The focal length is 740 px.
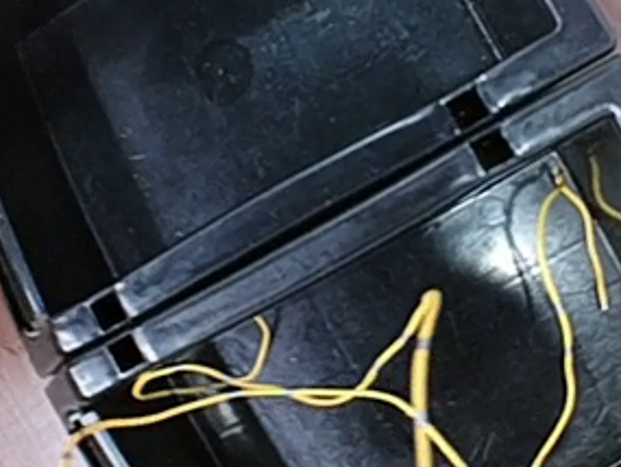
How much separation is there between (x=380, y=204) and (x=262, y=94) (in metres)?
0.10

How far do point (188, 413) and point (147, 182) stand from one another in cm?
7.6

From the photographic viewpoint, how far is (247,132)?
0.763 ft

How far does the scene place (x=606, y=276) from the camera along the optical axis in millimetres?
213

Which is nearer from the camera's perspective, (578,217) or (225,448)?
(578,217)

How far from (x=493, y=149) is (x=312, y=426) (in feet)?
0.40

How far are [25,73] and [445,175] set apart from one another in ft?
0.56

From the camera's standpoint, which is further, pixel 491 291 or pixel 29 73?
pixel 29 73

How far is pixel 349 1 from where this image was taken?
8.86 inches

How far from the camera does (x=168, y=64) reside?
0.24 meters

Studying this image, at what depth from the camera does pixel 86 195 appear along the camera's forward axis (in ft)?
0.80

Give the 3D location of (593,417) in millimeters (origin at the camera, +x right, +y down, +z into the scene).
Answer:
(86, 60, 215)

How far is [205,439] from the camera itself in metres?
0.24

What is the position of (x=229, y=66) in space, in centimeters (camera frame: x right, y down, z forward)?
(-2.7, -5.3, 23.3)

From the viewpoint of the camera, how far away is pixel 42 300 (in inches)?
7.89

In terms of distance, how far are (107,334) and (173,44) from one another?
11.3cm

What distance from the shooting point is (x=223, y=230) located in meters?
0.15

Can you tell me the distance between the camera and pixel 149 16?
0.779 feet

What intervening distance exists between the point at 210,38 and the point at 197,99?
0.02 meters

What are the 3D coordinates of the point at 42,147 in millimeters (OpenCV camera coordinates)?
(-91, -26, 238)
